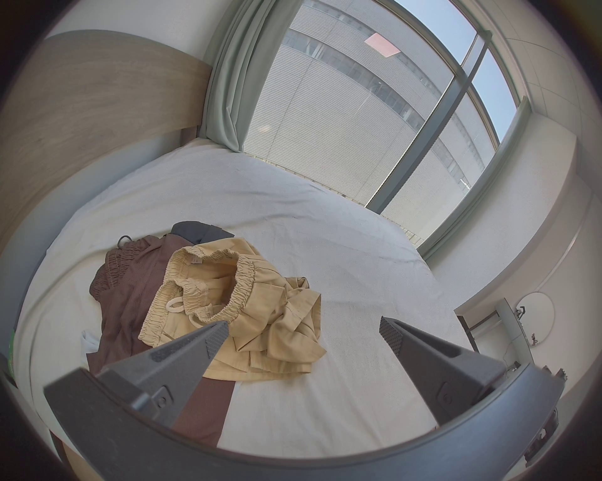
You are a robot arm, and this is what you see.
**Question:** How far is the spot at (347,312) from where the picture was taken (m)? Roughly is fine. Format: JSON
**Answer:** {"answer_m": 0.4}

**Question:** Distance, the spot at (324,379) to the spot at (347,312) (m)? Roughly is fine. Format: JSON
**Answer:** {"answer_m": 0.2}

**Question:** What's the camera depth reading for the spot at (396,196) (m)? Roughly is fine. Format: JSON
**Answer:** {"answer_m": 1.4}

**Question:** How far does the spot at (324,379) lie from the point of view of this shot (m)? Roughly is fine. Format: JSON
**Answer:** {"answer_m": 0.3}

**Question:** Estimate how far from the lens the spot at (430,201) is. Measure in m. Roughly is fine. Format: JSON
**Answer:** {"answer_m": 1.5}

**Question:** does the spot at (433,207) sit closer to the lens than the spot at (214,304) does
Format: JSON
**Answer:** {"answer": false}

